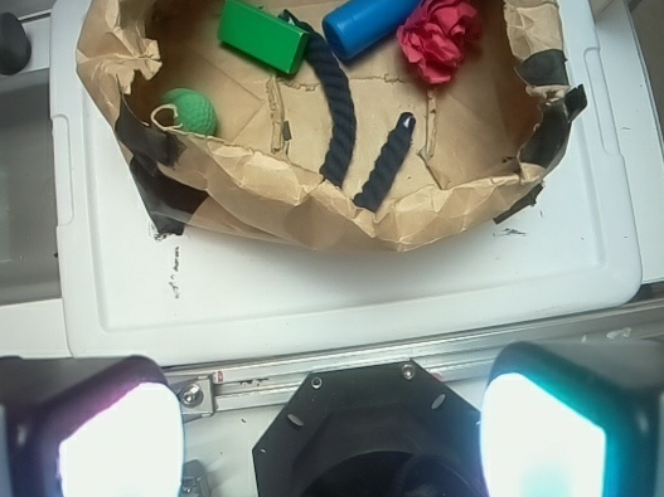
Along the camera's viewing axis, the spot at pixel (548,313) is 0.305 metres out.
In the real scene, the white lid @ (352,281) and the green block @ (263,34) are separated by 0.186 metres, point to point.
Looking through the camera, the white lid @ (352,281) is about 0.302 metres away.
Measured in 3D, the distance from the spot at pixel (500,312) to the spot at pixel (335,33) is 0.230 metres.
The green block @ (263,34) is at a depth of 0.283 metres.
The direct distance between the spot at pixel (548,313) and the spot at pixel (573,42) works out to 0.213 metres.
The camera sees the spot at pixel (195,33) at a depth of 0.300 metres.
